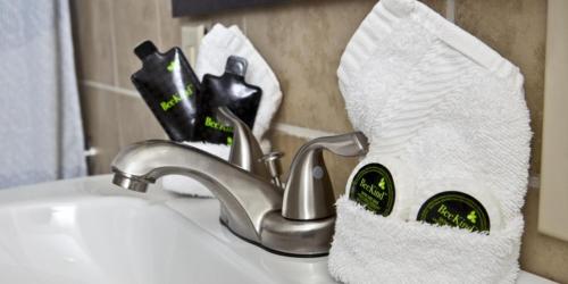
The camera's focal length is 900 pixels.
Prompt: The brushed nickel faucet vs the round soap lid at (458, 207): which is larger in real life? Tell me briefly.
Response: Probably the brushed nickel faucet.

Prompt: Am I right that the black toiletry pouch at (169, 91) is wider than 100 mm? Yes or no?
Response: No

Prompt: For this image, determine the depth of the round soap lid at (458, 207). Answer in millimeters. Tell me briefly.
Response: It's roughly 639 mm from the lens.

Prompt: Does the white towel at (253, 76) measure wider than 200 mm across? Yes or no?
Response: No

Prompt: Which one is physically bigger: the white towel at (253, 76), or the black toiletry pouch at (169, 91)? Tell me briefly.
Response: The white towel, at its longest.

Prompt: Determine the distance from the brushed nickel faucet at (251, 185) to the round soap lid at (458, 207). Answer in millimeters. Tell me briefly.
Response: 205 mm

